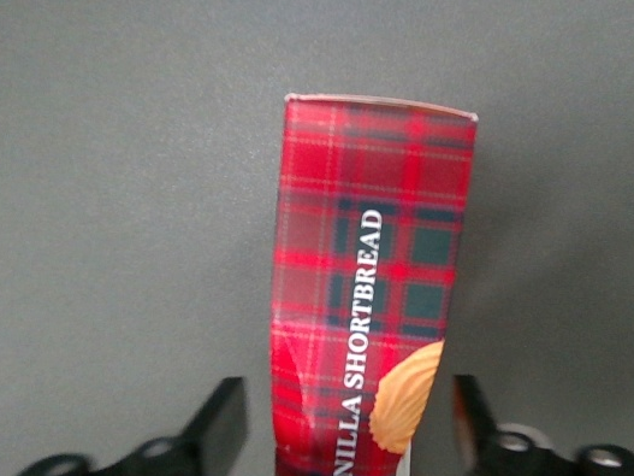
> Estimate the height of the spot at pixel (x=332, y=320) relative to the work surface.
Its height is 8.9 centimetres.
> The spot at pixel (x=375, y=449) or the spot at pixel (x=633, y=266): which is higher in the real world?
The spot at pixel (x=375, y=449) is higher.
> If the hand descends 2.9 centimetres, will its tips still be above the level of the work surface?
Yes.
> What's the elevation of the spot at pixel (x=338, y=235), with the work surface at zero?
Its height is 8.9 centimetres.
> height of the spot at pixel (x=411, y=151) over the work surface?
It's 8.9 centimetres up.
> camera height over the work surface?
The camera is at 19.7 centimetres.
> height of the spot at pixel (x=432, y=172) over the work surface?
Its height is 8.9 centimetres.
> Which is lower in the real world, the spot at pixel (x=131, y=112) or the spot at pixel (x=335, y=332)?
The spot at pixel (x=131, y=112) is lower.
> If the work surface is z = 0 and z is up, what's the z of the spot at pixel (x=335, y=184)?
Its height is 8.9 centimetres.
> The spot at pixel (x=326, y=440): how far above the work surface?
Its height is 9.0 centimetres.
